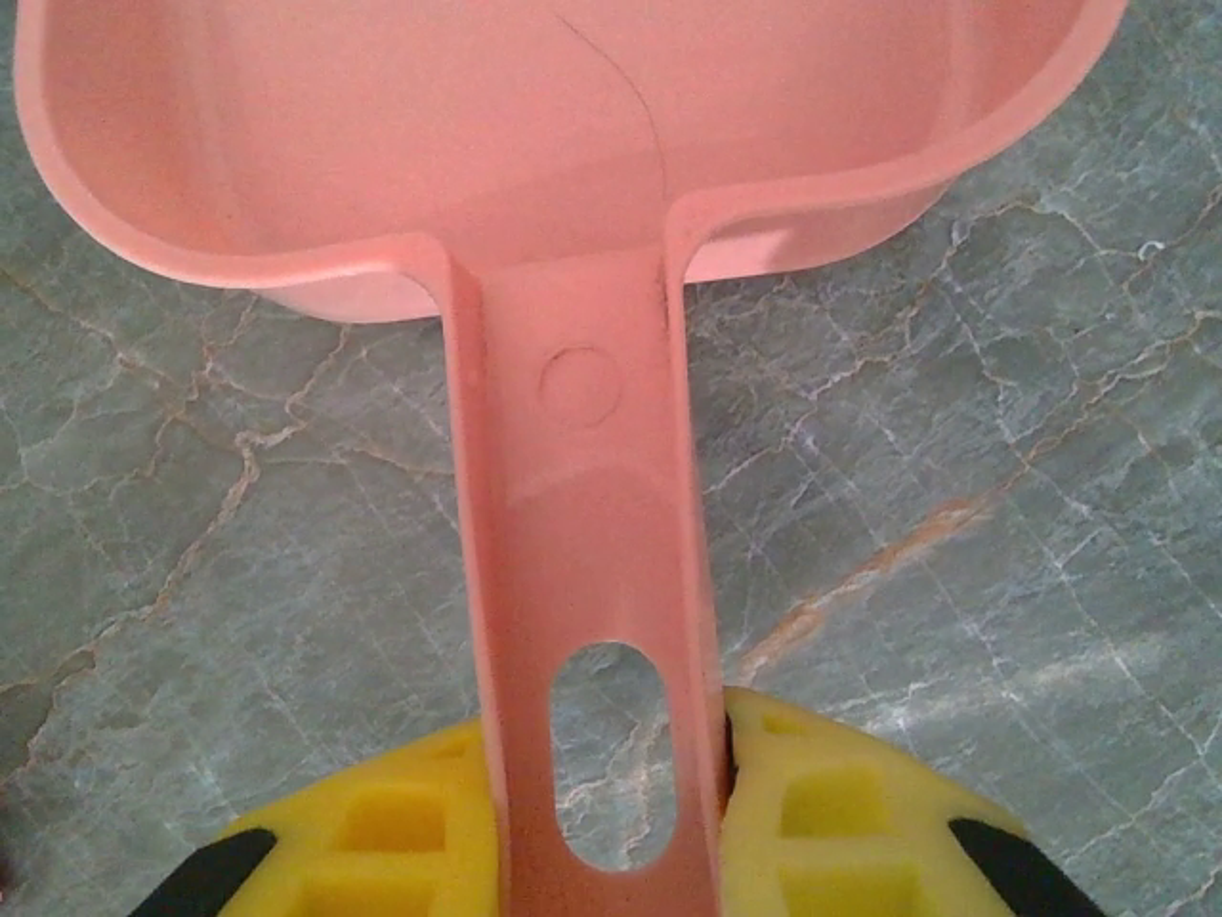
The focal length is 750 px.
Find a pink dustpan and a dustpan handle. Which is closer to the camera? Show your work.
Pink dustpan: at (520, 170), depth ~ 11.5 cm
Dustpan handle: at (566, 354), depth ~ 8.4 cm
Depths: 8.4 < 11.5
Closer: dustpan handle
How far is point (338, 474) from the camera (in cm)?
14.2
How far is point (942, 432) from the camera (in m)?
0.134
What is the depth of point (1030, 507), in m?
0.134
